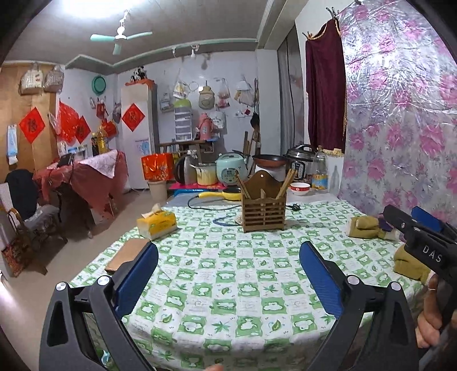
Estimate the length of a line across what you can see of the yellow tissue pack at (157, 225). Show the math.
Real size ≈ 9.2 cm
Edge pixels: (150, 211), (163, 236)
Size in pixels = √((163 - 150)² + (236 - 211)²) = 28 px
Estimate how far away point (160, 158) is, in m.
2.083
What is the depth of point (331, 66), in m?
0.750
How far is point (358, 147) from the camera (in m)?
0.698
